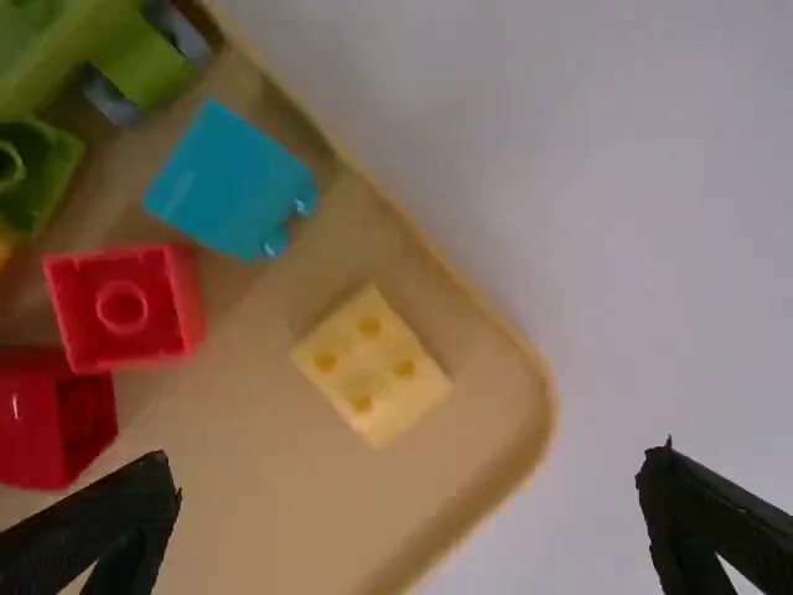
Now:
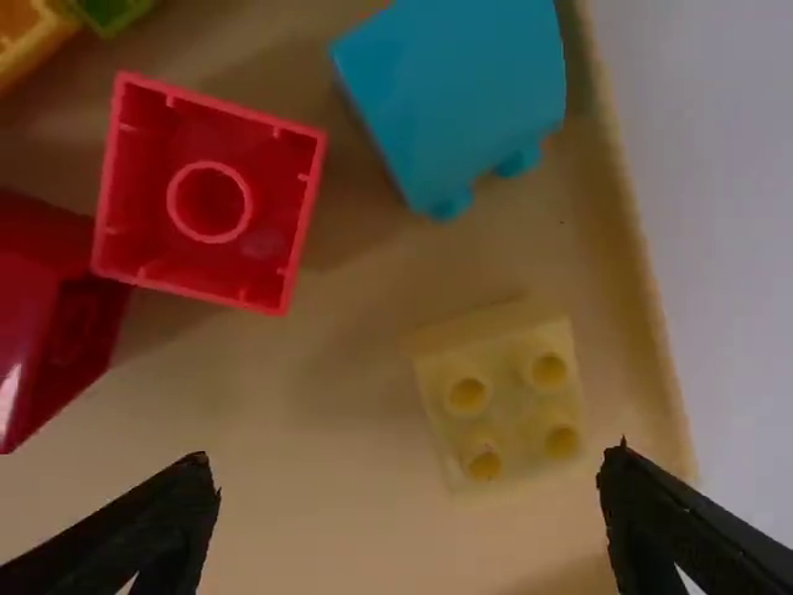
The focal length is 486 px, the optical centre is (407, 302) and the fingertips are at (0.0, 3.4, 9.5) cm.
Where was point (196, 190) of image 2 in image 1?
[114, 304]
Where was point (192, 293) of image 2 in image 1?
[132, 362]
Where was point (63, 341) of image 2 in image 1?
[73, 419]
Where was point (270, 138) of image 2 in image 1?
[141, 260]
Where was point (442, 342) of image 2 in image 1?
[305, 337]
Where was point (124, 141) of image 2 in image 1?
[61, 296]
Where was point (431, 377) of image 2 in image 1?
[304, 361]
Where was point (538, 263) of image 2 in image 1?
[357, 259]
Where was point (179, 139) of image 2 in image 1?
[91, 282]
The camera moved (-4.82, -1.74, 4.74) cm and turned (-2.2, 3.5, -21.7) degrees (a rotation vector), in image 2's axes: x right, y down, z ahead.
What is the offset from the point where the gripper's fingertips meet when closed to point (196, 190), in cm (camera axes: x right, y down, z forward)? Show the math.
Match in image 1: (114, 304)
Lens distortion: small
Without the rotation = (114, 304) rotated by (2.2, -3.5, 21.7) degrees = (96, 166)
Parallax in x = 96 - 196 = -100 px
Pixels from centre = 96 - 407 = -311 px
Depth = (focal length * move right - pixels from centre * move ahead) / parallax = (486 * (-4.82) - (-311) * 4.74) / (-100) = (-2342.52 - (-1474.14)) / (-100) = -868.38 / (-100) = 8.7 cm
Right of the camera = (x - centre x) * depth / focal length = (196 - 407) * 8.7 / 486 = -3.8 cm
Down from the camera = (y - centre y) * depth / focal length = (190 - 302) * 8.7 / 486 = -2.0 cm
Offset = (right, down, depth) - fingertips = (-3.8, -2.0, 8.7) - (0.0, 3.4, 9.5) = (-3.8, -5.4, -0.8) cm
Between the fingers? no
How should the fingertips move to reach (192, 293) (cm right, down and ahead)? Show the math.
Match in image 1: (132, 362)
Lens distortion: small
Without the rotation = (132, 362) rotated by (2.2, -3.5, 21.7) degrees = (93, 230)
Parallax in x = 93 - 192 = -99 px
Pixels from centre = 93 - 407 = -314 px
Depth = (focal length * move right - pixels from centre * move ahead) / parallax = (486 * (-4.82) - (-314) * 4.74) / (-99) = (-2342.52 - (-1488.36)) / (-99) = -854.16 / (-99) = 8.6 cm
Right of the camera = (x - centre x) * depth / focal length = (192 - 407) * 8.6 / 486 = -3.8 cm
Down from the camera = (y - centre y) * depth / focal length = (293 - 302) * 8.6 / 486 = -0.2 cm
Offset = (right, down, depth) - fingertips = (-3.8, -0.2, 8.6) - (0.0, 3.4, 9.5) = (-3.8, -3.6, -0.9) cm
Between the fingers? no
